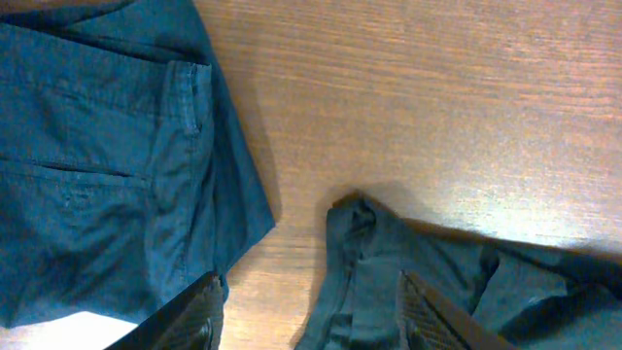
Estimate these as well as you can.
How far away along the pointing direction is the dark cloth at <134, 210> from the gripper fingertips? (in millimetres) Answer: That'd be 157 mm.
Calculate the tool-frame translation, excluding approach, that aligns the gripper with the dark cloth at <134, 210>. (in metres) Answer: You'd move 0.151 m left and 0.073 m down.
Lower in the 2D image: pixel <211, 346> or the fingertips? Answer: In the 2D image, pixel <211, 346> appears lower than the fingertips.
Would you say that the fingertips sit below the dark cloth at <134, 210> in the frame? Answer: Yes.
